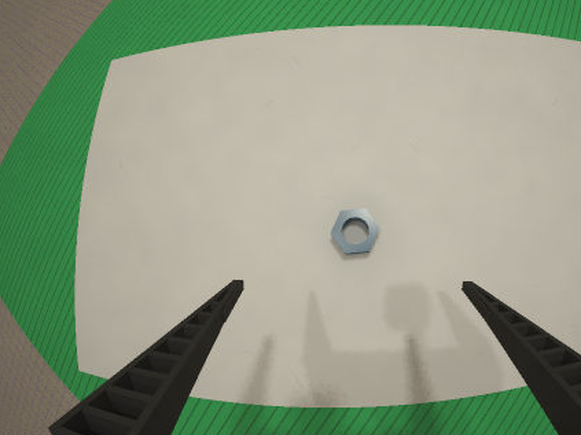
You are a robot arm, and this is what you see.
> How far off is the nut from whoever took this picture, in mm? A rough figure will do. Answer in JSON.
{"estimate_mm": 308}
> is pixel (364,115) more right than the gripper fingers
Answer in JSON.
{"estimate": true}
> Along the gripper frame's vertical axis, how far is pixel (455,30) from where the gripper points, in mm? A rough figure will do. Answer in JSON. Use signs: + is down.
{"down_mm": -200}
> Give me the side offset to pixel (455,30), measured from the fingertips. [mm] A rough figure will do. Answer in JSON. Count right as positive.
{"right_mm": 138}
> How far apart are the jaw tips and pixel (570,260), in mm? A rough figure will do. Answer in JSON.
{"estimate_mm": 282}
